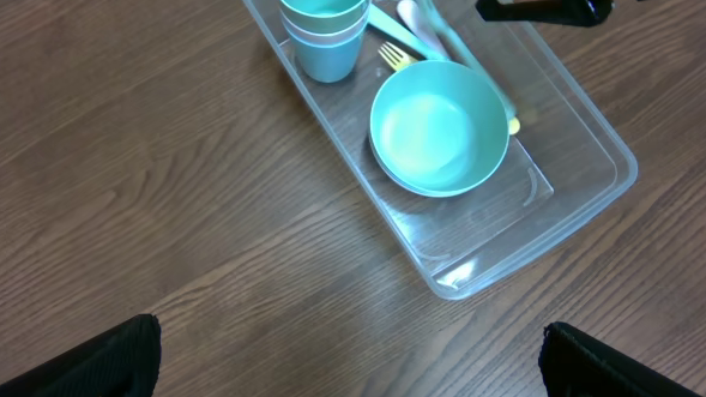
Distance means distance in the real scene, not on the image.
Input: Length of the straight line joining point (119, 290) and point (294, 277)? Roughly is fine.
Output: The distance is about 17 cm.
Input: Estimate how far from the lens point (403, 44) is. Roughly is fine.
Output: Roughly 41 cm from the viewpoint.
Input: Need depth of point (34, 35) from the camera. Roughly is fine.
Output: About 42 cm from the camera.
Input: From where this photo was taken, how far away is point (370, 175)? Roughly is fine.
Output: I'd estimate 39 cm.
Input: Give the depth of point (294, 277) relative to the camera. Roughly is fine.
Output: Roughly 37 cm.
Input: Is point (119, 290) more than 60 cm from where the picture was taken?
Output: no
